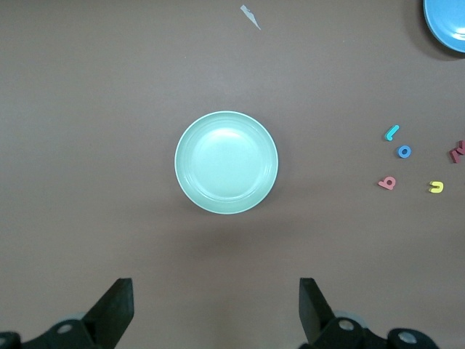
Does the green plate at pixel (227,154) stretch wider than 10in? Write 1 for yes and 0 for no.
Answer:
0
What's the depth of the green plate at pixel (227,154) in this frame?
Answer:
Approximately 55.7cm
